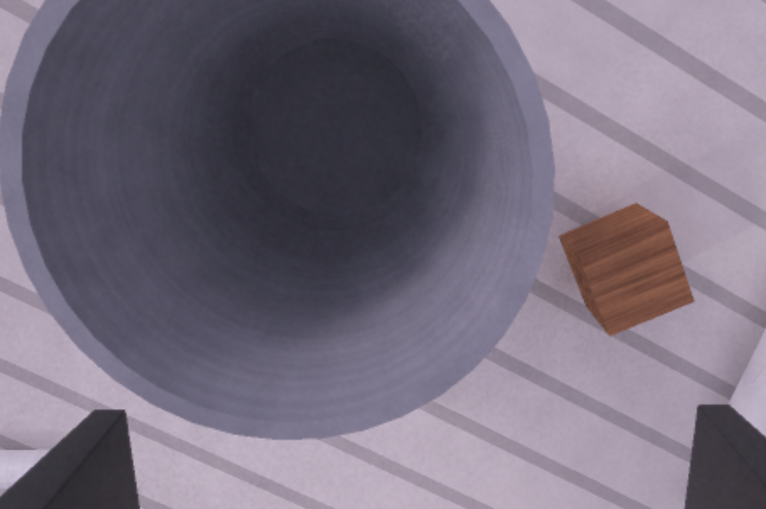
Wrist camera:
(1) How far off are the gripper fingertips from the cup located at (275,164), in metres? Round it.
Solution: That's about 0.11 m.
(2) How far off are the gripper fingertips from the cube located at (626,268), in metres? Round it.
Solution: That's about 0.10 m.
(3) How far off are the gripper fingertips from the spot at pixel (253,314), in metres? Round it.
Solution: That's about 0.05 m.
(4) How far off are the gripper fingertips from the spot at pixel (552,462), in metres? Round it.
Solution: That's about 0.13 m.
